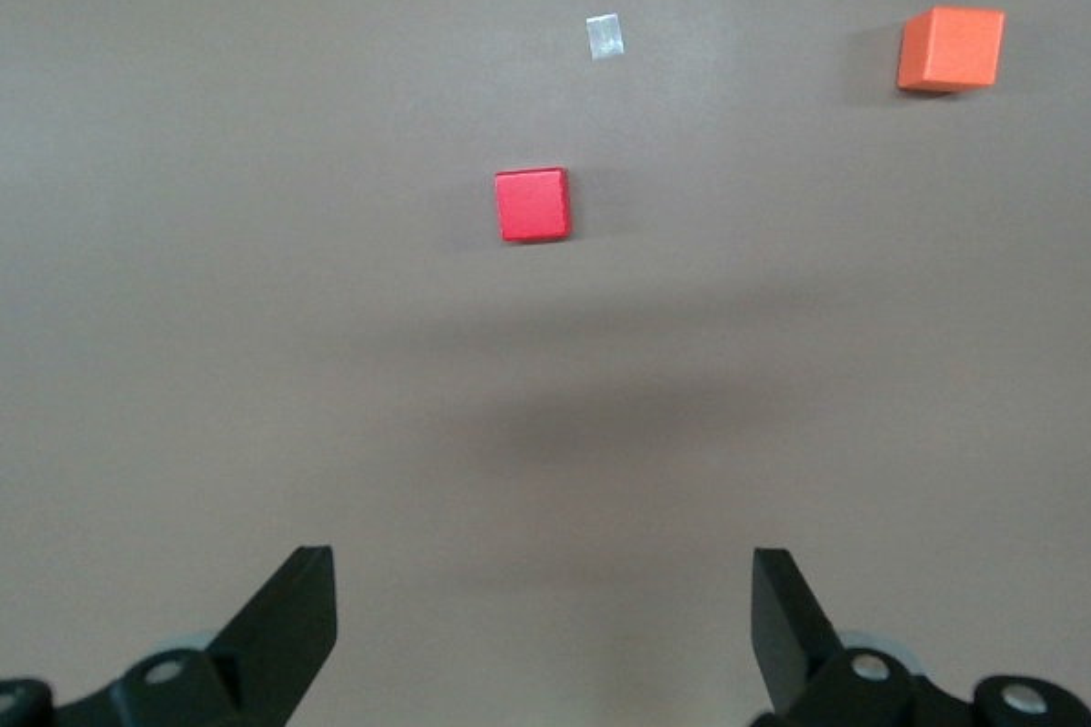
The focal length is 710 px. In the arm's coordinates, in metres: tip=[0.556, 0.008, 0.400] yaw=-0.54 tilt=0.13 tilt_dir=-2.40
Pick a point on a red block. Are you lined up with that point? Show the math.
Red block: pixel (530, 196)
Going straight down, the gripper lands at: (595, 267)
Offset right in the image: about -0.044 m
Offset up in the image: about 0.060 m
Image right, in the arm's axes = (cos(yaw), sin(yaw)) = (cos(-0.54), sin(-0.54)) = (0.858, -0.514)
Image up, in the arm's axes = (-sin(yaw), cos(yaw)) = (0.514, 0.858)
Move = offset right * image right + offset up * image up = -0.044 * (0.858, -0.514) + 0.060 * (0.514, 0.858) = (-0.007, 0.074) m
Goal = tip + move = (0.556, 0.008) + (-0.007, 0.074) = (0.549, 0.082) m
Length of the move = sqrt((-0.007)^2 + 0.074^2) = 0.074 m
Lined up (within 0.02 m)? 0.074 >= 0.02, so no
